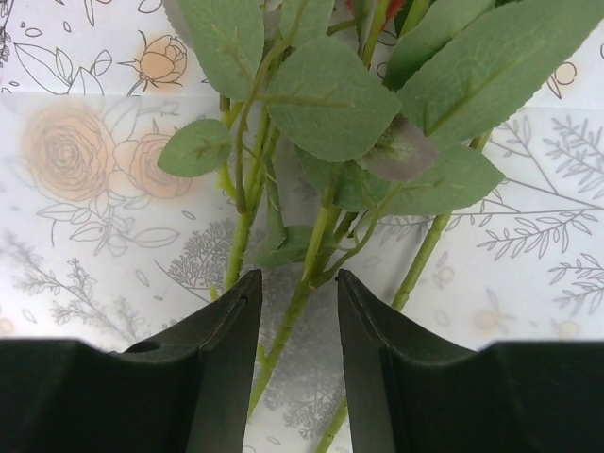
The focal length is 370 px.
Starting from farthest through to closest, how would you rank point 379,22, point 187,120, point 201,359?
point 187,120, point 379,22, point 201,359

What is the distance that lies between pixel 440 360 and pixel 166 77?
0.442 ft

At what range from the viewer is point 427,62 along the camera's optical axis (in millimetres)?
79

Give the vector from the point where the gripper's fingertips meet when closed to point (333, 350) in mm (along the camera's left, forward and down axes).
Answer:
(-15, 14, 34)

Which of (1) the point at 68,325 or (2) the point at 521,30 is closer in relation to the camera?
(2) the point at 521,30

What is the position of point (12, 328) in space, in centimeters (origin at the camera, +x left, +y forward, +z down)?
(13.9, 17.6, 4.7)

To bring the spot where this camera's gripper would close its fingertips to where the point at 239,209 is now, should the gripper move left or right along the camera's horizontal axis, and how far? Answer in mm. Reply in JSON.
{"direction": "left", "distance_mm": 21}

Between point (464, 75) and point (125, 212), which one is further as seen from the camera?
point (125, 212)

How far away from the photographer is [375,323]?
0.090m

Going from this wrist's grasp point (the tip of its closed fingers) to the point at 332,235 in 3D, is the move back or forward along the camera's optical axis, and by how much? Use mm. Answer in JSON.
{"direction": "back", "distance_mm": 25}

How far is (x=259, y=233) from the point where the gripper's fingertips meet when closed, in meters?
0.025

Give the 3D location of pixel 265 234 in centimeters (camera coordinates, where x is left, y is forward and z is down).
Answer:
(1.5, 15.2, 0.2)

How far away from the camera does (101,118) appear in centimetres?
14.7

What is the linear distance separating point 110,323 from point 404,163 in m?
0.152

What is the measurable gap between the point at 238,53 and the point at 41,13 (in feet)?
0.297

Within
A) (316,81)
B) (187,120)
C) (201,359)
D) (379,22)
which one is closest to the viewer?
(201,359)

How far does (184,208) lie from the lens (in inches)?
6.02

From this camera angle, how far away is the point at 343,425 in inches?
6.81

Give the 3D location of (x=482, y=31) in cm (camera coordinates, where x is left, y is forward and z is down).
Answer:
(-3.6, 7.4, -4.0)

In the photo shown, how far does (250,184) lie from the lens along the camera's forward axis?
13.0 centimetres

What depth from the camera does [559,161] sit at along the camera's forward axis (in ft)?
0.444

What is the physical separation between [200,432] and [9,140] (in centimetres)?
15.4

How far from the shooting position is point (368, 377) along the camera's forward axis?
7.8cm

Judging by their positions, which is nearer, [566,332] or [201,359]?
[201,359]

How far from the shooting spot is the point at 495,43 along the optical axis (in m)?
0.076

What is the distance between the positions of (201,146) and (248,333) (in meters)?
0.065
